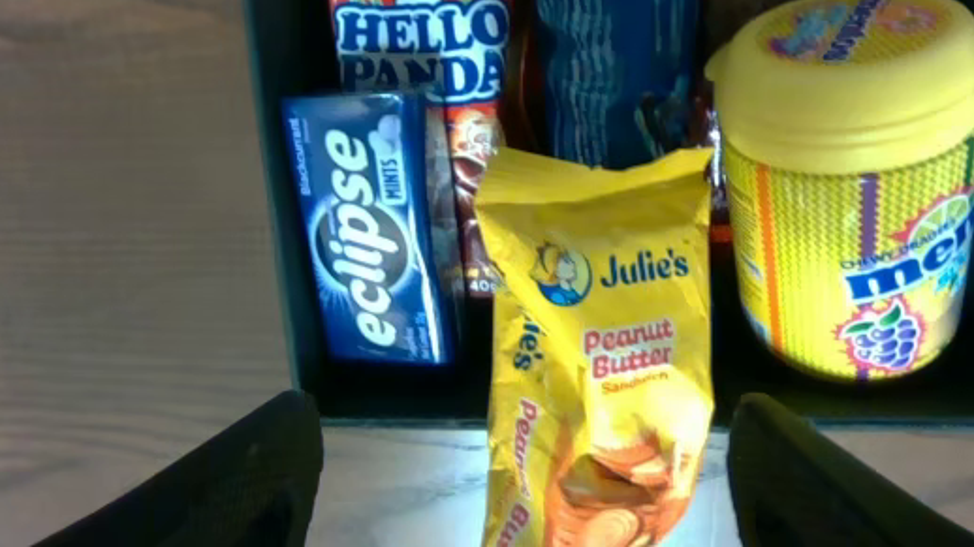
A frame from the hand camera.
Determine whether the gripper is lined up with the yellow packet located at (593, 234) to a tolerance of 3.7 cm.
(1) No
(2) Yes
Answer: 2
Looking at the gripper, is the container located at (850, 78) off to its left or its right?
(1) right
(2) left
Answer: 1
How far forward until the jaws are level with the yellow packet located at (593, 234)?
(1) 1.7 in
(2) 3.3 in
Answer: 1
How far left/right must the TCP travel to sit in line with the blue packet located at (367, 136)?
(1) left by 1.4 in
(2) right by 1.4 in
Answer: 1
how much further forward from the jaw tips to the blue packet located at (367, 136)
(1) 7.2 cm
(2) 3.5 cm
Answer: 1
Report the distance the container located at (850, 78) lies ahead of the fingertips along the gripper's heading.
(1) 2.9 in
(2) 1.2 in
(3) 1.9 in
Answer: 3
